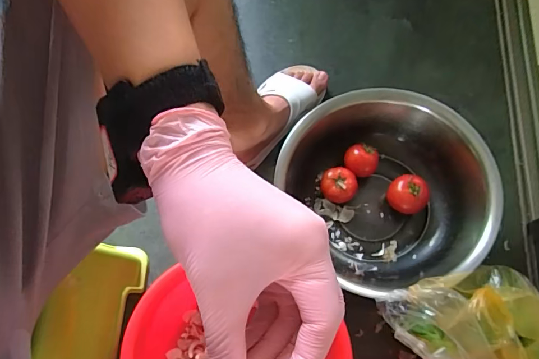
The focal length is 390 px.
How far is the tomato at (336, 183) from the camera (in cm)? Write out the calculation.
Edges: (319, 186), (358, 186)
Real span ≈ 7.4 cm
Span in pixels = 358 - 319 = 39 px
Distance = focal length × real span / span in pixels = 390 × 7.4 / 39 = 74.0 cm
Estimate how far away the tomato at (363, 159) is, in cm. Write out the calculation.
Edges: (343, 160), (379, 160)
Real span ≈ 6.9 cm
Span in pixels = 379 - 343 = 36 px
Distance = focal length × real span / span in pixels = 390 × 6.9 / 36 = 74.8 cm
